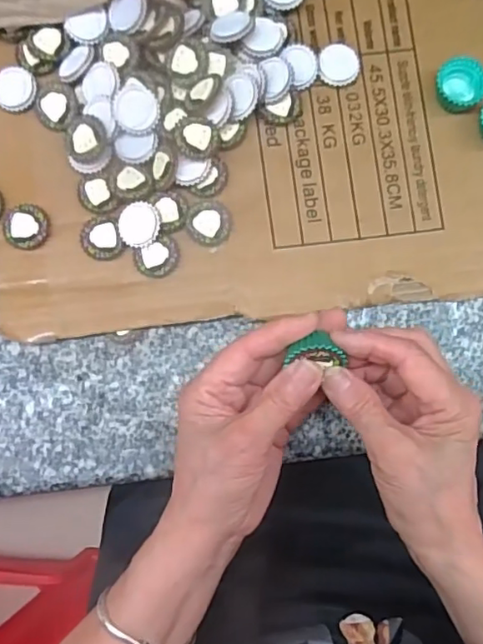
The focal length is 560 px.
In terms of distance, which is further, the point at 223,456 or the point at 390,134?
the point at 390,134

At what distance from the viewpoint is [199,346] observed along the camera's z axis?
367mm

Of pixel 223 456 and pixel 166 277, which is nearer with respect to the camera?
pixel 223 456

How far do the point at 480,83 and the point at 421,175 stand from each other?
67 mm

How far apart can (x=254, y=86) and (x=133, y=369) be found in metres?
0.193

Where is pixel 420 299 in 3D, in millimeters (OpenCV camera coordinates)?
(116, -14, 360)

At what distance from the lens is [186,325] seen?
0.368m

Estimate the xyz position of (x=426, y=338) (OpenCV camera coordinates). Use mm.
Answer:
(102, 9, 303)

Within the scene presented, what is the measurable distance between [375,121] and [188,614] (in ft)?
1.086

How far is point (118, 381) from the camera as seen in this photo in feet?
1.195

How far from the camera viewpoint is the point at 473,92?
14.62 inches

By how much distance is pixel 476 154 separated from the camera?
377mm

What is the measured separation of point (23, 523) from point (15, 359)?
85.1 centimetres

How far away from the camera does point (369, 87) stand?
384 millimetres

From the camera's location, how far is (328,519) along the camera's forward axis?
42.2cm

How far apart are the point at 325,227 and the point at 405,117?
0.094 m

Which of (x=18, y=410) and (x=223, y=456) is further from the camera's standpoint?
(x=18, y=410)

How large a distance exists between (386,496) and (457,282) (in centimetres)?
15.6

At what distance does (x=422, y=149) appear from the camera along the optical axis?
0.377 metres

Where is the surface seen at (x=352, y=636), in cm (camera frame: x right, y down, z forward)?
(7.0, 20.0, 33.6)

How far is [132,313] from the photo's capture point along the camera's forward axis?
36.2 cm
